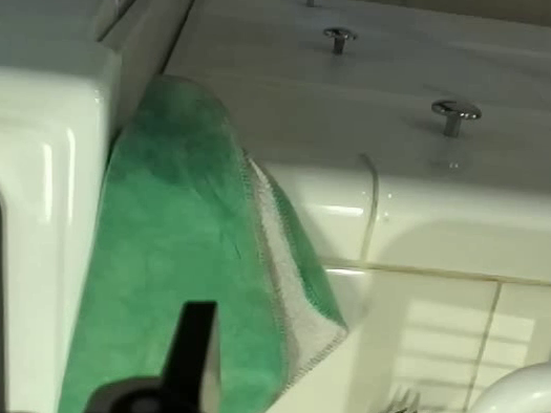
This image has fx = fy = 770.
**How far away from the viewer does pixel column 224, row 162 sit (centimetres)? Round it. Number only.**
34

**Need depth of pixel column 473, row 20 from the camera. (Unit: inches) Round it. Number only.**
42

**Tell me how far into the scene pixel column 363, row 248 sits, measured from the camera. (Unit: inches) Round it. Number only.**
14

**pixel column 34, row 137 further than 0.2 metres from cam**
yep

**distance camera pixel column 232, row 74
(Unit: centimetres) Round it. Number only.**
53

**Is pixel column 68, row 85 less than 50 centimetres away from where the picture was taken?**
yep

